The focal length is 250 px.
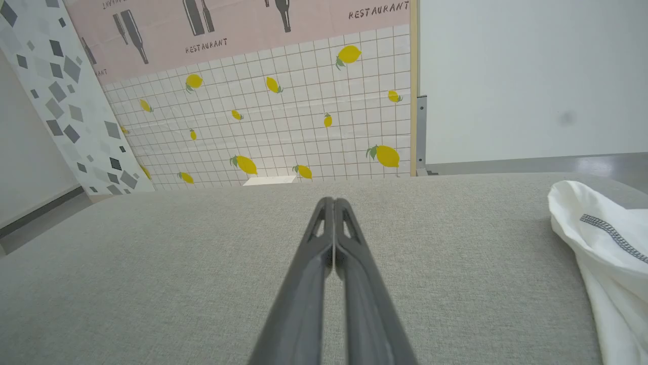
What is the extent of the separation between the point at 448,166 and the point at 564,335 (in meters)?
0.984

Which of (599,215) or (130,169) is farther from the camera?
(130,169)

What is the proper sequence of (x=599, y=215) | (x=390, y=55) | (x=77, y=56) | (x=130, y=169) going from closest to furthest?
(x=599, y=215) < (x=390, y=55) < (x=77, y=56) < (x=130, y=169)

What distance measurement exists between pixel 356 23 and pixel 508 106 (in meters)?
0.642

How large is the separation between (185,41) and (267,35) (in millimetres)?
319

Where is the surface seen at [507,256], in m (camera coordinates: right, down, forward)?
(0.178, 0.073, 0.238)

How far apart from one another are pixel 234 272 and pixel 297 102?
73.9cm

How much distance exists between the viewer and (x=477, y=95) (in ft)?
3.008

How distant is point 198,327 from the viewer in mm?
221

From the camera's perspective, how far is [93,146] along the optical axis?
1233mm

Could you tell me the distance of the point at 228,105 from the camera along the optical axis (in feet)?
3.173

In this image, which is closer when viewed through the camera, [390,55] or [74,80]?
[390,55]

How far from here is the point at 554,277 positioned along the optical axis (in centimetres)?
21.2

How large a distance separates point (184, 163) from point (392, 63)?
0.994 m

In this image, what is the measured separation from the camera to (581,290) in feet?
0.645

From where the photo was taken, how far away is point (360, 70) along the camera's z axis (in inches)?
31.73

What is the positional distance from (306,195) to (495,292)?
0.915 ft

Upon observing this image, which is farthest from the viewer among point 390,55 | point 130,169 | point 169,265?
point 130,169

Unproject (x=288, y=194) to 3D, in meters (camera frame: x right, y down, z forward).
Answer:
(-0.061, 0.023, 0.430)

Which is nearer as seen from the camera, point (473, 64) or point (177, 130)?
point (473, 64)

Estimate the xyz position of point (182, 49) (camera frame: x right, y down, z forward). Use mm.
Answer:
(-521, -485, 896)

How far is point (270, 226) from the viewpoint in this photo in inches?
13.53

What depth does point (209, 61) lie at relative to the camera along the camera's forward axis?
897 millimetres
